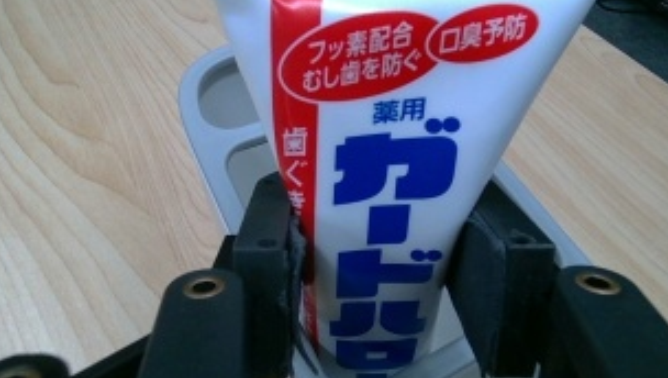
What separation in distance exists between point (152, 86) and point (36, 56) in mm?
82

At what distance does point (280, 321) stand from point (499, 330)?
0.035 meters

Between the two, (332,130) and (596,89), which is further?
(596,89)

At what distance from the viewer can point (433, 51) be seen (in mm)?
61

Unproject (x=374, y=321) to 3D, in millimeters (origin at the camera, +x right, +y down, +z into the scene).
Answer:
(8, 25, 93)

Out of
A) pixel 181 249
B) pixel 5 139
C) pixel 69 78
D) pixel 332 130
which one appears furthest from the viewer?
pixel 69 78

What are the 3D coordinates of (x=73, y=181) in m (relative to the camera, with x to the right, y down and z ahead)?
(-0.139, -0.004, 0.252)

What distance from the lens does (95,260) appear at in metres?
0.230

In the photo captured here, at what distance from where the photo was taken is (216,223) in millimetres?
245

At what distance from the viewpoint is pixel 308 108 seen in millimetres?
67

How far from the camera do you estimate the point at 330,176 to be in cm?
7.4

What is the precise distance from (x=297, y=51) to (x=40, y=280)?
21.7 centimetres

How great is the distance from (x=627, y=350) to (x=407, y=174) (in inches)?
1.41

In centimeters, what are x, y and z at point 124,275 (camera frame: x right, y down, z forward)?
(-10.0, 4.1, 22.7)

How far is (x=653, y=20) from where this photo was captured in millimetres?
1491

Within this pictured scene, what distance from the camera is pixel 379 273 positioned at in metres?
0.086

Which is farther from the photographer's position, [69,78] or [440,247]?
[69,78]

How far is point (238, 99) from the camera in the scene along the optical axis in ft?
0.514

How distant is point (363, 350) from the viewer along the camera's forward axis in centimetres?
9.6

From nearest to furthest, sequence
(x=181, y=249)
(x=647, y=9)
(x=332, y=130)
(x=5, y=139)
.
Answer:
(x=332, y=130)
(x=181, y=249)
(x=5, y=139)
(x=647, y=9)

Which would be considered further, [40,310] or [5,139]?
[5,139]

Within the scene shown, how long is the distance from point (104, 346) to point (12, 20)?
243 mm

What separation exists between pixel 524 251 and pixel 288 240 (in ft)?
0.119
